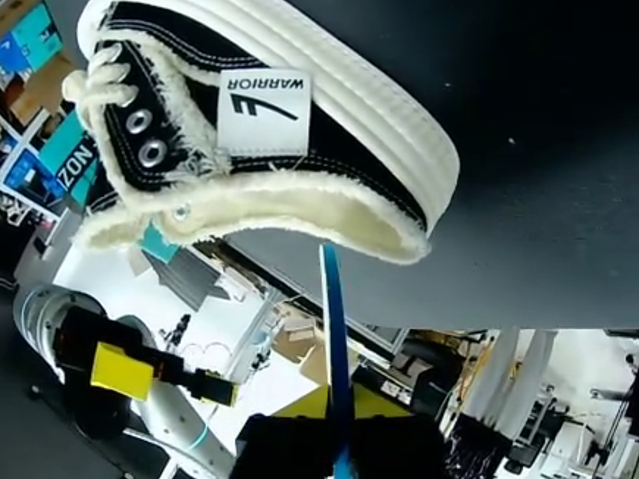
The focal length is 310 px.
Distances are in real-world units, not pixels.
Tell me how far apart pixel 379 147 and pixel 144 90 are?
0.327ft

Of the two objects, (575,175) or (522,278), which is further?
(522,278)

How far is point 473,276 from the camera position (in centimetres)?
21.9

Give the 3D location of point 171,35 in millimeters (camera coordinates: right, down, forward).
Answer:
(-64, -89, 101)

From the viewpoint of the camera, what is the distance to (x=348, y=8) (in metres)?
0.098

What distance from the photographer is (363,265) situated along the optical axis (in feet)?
1.141

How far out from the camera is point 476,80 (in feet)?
0.310

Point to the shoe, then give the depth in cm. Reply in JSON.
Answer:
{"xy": [271, 127], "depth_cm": 10.6}

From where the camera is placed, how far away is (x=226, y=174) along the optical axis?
0.102 metres

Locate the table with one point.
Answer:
[582,110]

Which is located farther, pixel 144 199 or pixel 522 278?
pixel 522 278

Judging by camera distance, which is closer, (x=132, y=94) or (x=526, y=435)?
(x=132, y=94)

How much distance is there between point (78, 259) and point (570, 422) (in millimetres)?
6452

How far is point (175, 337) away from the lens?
1.674m

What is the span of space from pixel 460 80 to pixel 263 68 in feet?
0.247

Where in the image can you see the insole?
[332,332]

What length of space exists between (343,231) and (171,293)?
10.866 ft

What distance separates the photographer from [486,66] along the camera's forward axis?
3.42 inches

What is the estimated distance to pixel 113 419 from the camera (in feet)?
0.611

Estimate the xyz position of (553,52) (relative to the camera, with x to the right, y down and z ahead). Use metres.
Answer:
(0.073, -0.063, 0.064)
